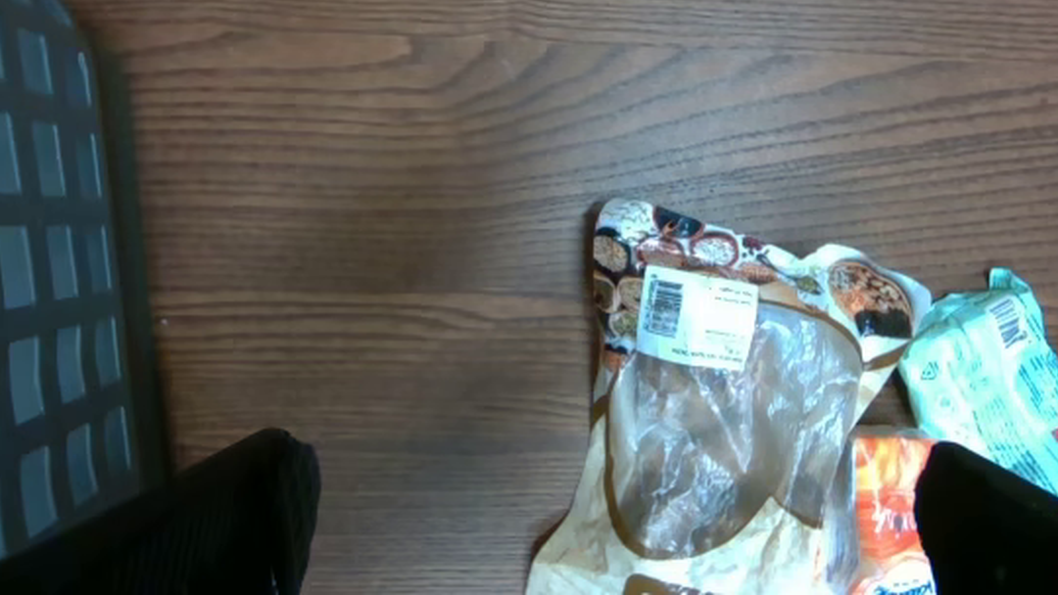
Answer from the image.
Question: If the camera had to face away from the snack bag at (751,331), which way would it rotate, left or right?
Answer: left

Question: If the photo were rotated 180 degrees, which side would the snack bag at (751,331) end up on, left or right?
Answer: left

